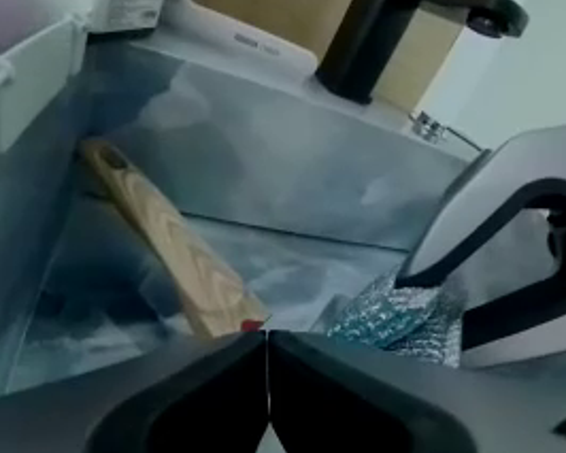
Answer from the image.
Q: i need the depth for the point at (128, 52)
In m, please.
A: 0.17 metres from the camera.
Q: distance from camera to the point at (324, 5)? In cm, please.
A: 29 centimetres.
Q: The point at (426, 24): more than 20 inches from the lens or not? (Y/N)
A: N
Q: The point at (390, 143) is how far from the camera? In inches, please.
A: 10 inches from the camera.
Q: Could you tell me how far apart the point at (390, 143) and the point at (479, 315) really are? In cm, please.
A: 16 centimetres or so.
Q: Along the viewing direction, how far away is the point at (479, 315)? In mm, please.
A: Approximately 142 millimetres.
